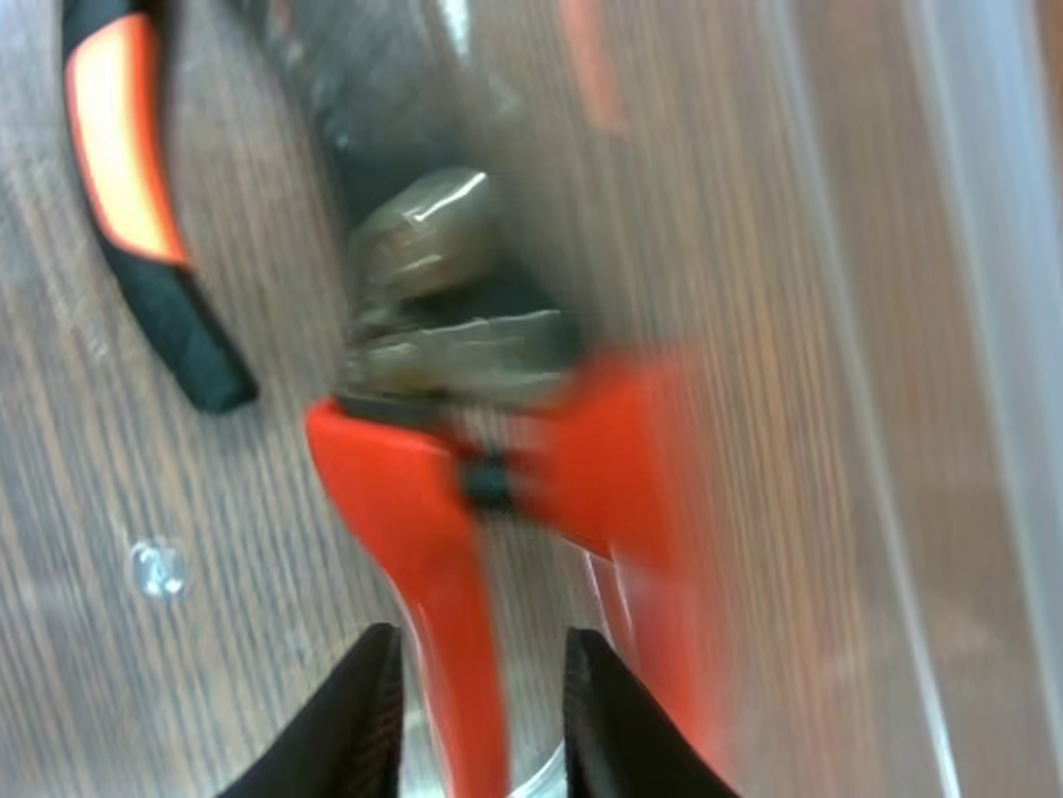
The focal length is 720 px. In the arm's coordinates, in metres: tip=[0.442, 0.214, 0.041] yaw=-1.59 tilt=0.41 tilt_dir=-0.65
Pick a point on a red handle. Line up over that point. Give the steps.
Red handle: pixel (384, 464)
Going straight down, the gripper lands at: (431, 568)
Offset right in the picture ≈ -0.008 m
Offset up in the picture ≈ 0.020 m
Picture right, in the arm's axes = (cos(yaw), sin(yaw)) = (cos(-1.59), sin(-1.59)) = (-0.019, -1.000)
Picture up, in the arm's axes = (-sin(yaw), cos(yaw)) = (1.000, -0.019)
Move = offset right * picture right + offset up * picture up = -0.008 * (-0.019, -1.000) + 0.020 * (1.000, -0.019) = (0.020, 0.008) m
New position = tip + move = (0.442, 0.214) + (0.020, 0.008) = (0.462, 0.222) m
Length of the move = sqrt(0.020^2 + 0.008^2) = 0.022 m
Already lined up (within 0.02 m)? 0.022 >= 0.02, so no
